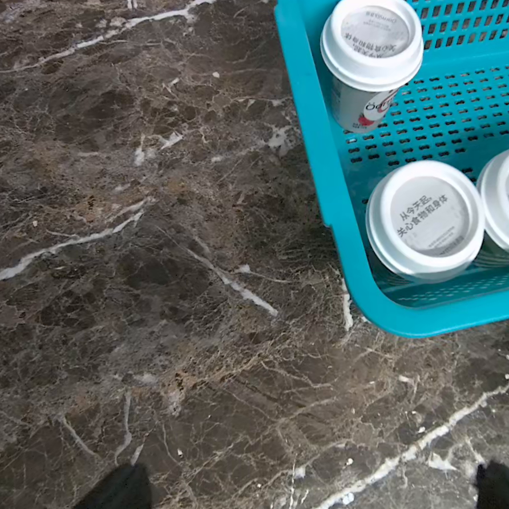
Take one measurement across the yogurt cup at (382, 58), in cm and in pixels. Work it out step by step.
Physical span ≈ 6.5 cm
Edges: (328, 68), (423, 51)
Span in pixels = √((423 - 328)² + (68 - 51)²) = 97 px
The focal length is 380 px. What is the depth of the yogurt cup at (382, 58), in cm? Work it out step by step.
Distance from the camera = focal length × physical span / span in pixels = 380 × 6.5 / 97 = 25.5 cm
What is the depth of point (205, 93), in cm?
33.8
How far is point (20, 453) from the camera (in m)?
0.25
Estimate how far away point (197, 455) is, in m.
0.26
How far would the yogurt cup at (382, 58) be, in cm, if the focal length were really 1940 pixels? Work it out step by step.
Distance from the camera = focal length × physical span / span in pixels = 1940 × 6.5 / 97 = 130.0 cm
